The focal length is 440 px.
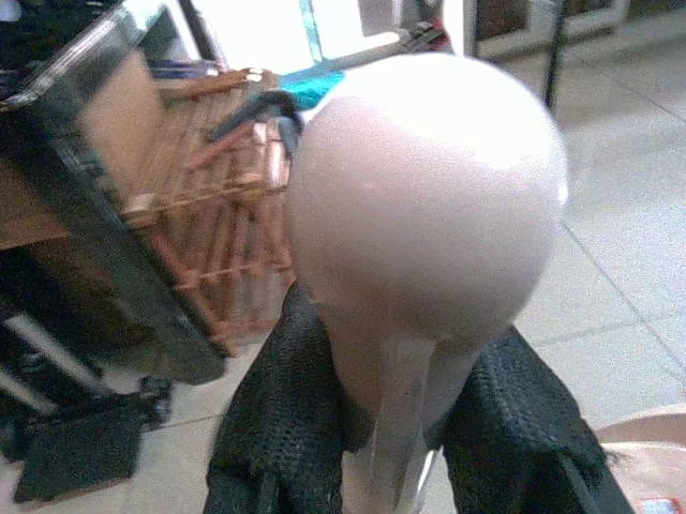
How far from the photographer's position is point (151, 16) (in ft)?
3.588

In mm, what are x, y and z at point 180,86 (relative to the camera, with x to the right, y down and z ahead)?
(-445, -455, 1165)

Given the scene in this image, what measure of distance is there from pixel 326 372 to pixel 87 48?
0.881 meters

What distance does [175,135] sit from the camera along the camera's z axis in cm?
94.5

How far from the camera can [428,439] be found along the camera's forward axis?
0.232 feet

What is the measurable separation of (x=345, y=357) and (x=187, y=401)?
3.389 feet

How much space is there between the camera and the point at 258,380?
6.3 centimetres

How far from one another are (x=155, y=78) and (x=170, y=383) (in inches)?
32.39

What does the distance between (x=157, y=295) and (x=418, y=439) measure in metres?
0.845

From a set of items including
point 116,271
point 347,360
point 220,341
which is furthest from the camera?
point 220,341

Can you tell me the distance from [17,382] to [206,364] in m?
0.352

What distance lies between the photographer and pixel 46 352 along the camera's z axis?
2.637 feet

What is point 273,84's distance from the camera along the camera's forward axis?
1072 millimetres

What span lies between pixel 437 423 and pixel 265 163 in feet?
2.469

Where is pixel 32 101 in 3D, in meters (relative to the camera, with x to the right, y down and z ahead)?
(-0.410, -0.203, 0.568)

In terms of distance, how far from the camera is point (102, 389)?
917 mm

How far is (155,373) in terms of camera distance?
1.049m

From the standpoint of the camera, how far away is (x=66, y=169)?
631 millimetres

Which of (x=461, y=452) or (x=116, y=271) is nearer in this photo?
(x=461, y=452)

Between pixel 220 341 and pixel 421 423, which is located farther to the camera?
pixel 220 341

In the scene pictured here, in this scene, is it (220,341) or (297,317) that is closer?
(297,317)

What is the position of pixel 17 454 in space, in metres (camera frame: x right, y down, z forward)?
(-0.697, 0.417, 0.925)

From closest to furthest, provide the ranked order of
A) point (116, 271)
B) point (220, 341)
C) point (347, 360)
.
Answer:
point (347, 360) < point (116, 271) < point (220, 341)
